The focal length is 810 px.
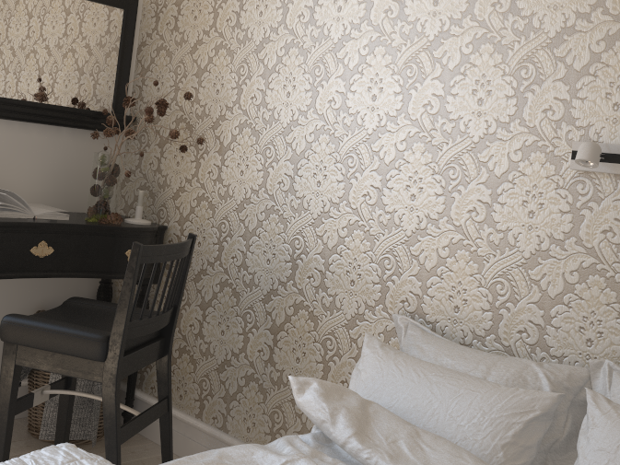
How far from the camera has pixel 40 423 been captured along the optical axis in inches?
119

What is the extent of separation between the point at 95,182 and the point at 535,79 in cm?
168

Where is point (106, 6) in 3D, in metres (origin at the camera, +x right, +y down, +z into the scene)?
(-0.83, -0.92, 3.21)

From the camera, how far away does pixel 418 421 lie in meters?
1.96

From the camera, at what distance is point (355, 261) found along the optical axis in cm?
255

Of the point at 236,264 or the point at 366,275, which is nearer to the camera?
the point at 366,275

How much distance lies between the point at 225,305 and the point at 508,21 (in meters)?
1.40

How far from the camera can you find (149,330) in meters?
2.43

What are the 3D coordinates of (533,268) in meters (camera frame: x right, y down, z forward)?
(0.57, 0.09, 2.16)

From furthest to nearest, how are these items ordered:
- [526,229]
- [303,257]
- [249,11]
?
[249,11]
[303,257]
[526,229]

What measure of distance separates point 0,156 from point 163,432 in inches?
47.0

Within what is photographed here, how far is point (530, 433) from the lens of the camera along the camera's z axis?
186 cm

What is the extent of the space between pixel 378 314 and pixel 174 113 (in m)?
1.23

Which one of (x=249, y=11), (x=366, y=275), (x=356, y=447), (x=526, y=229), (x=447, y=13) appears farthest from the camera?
(x=249, y=11)

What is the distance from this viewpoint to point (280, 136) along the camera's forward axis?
2.78m

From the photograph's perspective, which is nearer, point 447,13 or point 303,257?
point 447,13

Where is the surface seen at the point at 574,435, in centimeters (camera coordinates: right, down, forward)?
(60, 46, 198)

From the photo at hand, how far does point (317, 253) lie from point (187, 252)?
42 centimetres

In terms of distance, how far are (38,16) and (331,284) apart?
5.03ft

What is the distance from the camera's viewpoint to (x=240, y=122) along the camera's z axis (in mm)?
2914

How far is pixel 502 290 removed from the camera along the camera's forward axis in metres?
2.22

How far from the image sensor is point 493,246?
2.24m
